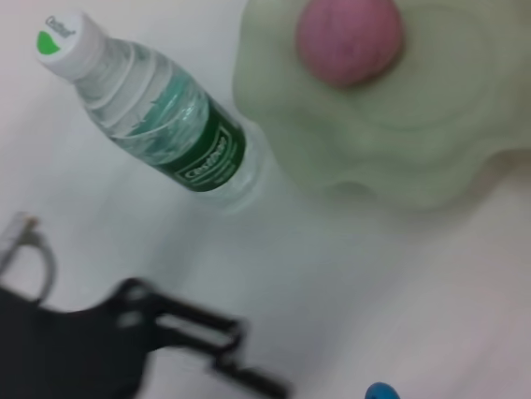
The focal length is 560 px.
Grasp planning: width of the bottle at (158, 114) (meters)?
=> ~0.058 metres.
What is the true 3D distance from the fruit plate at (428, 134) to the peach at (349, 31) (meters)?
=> ~0.080 metres.
